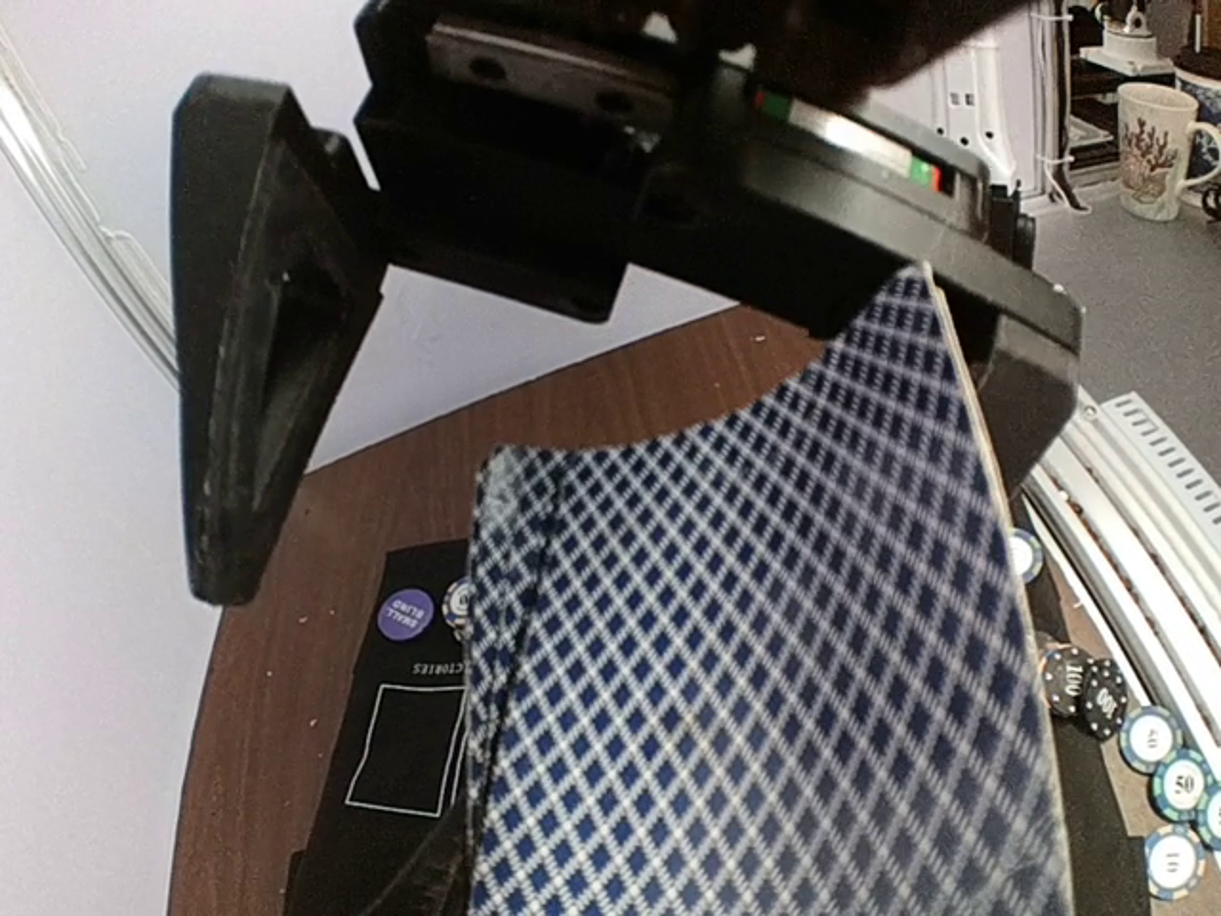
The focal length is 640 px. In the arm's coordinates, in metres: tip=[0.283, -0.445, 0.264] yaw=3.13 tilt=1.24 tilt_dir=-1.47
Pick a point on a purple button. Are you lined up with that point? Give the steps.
Purple button: pixel (405, 615)
Where the gripper would land if lowered vertically: (634, 804)
Gap right in the image ≈ -0.270 m
Gap up in the image ≈ 0.225 m
Image right, in the arm's axes = (cos(yaw), sin(yaw)) = (cos(3.13), sin(3.13)) = (-1.000, 0.012)
Image up, in the arm's axes = (-sin(yaw), cos(yaw)) = (-0.012, -1.000)
Move = gap right × image right + gap up × image up = -0.270 × (-1.000, 0.012) + 0.225 × (-0.012, -1.000) = (0.267, -0.228) m
New position = tip + move = (0.283, -0.445) + (0.267, -0.228) = (0.550, -0.673) m
Distance to move = √(0.267² + (-0.228)²) = 0.351 m
Lined up (within 0.02 m)? 0.351 ≥ 0.02, so no
